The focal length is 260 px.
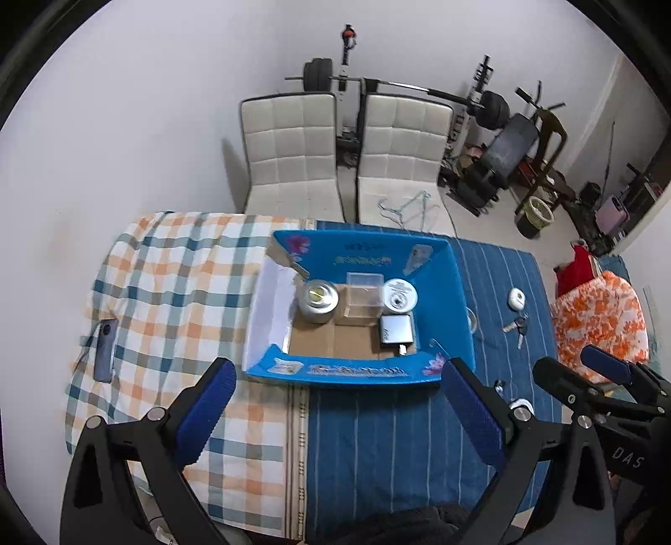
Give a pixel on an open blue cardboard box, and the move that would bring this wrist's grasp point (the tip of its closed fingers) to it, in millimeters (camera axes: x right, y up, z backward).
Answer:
[457, 294], offset (202, 19, -266)

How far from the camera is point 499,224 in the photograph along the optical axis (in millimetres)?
1625

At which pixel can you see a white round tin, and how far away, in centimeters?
[399, 296], 45.9 centimeters

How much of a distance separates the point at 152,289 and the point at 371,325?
0.489 metres

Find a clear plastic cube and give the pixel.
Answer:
[362,290]

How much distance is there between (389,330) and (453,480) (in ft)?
1.053

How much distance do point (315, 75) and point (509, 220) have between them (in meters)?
1.761

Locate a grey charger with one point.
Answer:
(395, 329)

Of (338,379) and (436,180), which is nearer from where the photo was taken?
(338,379)

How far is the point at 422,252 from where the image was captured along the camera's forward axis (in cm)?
45.9

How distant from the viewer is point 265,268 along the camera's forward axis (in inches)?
16.15

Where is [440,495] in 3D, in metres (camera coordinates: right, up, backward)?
(0.186, -0.380, -0.320)

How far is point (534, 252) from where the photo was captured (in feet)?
5.013

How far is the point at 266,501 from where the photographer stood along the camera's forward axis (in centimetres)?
31.2

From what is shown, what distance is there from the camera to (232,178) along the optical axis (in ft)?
3.803

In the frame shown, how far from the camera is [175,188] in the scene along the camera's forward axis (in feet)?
2.388

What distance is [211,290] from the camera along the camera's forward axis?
1.621ft

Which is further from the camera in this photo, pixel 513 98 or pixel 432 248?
pixel 513 98

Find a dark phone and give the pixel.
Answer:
(104, 350)

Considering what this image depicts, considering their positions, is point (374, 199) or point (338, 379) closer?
point (338, 379)

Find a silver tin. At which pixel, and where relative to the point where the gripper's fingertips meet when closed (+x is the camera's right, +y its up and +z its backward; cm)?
(317, 298), offset (-3.3, 1.2, -30.4)

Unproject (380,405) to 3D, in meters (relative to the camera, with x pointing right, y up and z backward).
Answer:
(0.074, -0.208, -0.406)

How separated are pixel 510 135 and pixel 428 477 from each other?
80.64 inches
